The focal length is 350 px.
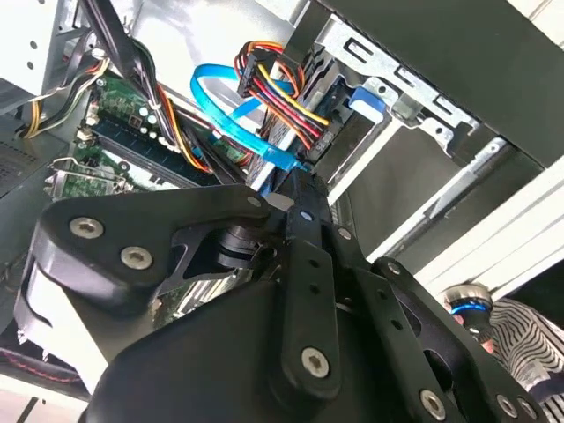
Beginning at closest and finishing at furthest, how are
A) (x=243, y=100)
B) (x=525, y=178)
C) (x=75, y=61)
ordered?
(x=525, y=178), (x=75, y=61), (x=243, y=100)

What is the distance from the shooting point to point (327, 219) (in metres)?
0.137

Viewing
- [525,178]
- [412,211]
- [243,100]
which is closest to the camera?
[525,178]

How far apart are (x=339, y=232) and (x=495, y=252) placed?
1.258ft

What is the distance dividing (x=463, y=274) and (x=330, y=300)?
0.434m

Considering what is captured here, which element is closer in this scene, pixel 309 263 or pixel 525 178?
pixel 309 263

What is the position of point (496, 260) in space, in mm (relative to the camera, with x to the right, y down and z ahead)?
(270, 64, 432)

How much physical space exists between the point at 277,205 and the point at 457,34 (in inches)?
3.75

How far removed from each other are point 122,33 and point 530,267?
0.499 m

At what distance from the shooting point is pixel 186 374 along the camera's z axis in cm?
6.0

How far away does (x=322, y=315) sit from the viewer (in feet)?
0.257

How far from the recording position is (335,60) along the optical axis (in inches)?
7.29

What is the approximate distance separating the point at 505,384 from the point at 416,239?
109 mm

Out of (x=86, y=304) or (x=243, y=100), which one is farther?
(x=243, y=100)

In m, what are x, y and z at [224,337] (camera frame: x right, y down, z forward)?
(-0.011, 0.026, 0.070)

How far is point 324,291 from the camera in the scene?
0.086 meters

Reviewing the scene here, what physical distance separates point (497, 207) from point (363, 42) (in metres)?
0.108

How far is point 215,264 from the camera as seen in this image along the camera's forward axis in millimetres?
112

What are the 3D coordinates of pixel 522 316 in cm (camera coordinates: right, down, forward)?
(45.9, 20.5, 65.6)

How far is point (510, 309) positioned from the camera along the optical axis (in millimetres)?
669

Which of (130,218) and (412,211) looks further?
(412,211)

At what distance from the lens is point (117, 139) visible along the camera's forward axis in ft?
1.023

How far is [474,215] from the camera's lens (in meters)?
0.180
